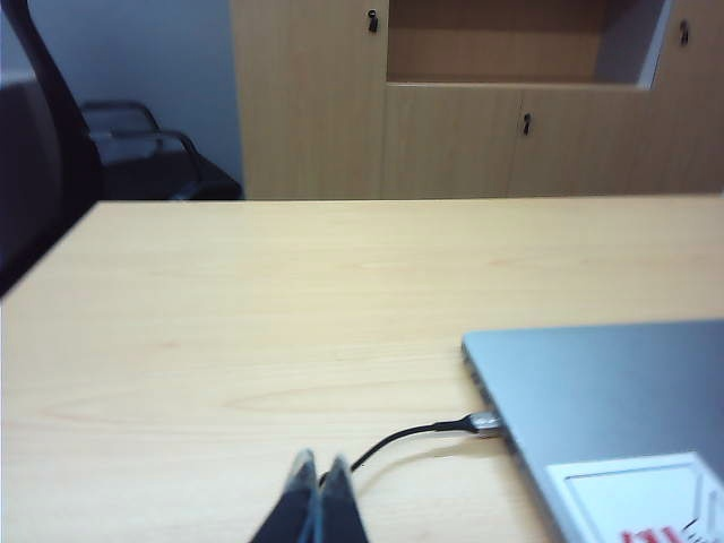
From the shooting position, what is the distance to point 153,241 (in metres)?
0.579

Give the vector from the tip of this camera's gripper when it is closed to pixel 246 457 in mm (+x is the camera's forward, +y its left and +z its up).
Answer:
(209, 65, -71)

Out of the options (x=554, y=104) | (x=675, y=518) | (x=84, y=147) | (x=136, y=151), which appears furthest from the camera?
(x=136, y=151)

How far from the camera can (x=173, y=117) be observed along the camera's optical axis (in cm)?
218.9

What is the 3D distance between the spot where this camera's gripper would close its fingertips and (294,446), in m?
0.232

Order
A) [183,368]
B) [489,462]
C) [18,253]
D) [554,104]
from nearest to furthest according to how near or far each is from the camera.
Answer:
[489,462], [183,368], [18,253], [554,104]

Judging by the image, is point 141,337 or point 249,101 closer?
point 141,337

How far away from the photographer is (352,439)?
320 millimetres

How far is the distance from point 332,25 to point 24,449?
167.6 cm

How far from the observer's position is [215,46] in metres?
2.093

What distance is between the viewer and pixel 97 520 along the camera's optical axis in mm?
263

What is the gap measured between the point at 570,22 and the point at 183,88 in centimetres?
168.0

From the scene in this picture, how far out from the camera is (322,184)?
6.370 ft

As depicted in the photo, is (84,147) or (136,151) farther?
(136,151)

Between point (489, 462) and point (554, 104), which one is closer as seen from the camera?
point (489, 462)

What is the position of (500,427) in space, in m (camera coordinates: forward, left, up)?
(0.319, -0.080, -0.096)

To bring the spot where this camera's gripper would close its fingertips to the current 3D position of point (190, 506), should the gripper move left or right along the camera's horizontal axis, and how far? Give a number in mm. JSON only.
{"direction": "left", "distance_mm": 87}

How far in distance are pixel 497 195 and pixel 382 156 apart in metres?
0.499

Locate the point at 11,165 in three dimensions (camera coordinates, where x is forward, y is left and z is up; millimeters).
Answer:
(1746, 1219, 363)

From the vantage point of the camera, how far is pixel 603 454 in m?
0.291

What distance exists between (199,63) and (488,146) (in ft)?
3.991

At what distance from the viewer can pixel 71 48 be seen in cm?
201.6

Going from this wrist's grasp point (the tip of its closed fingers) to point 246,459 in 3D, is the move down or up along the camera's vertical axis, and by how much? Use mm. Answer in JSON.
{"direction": "down", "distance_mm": 72}

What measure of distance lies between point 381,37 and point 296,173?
21.74 inches

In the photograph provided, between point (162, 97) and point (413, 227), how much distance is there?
6.186ft

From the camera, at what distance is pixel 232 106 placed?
2206 millimetres

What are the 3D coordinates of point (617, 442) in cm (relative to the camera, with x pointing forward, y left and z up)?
(29.9, -14.2, -9.9)
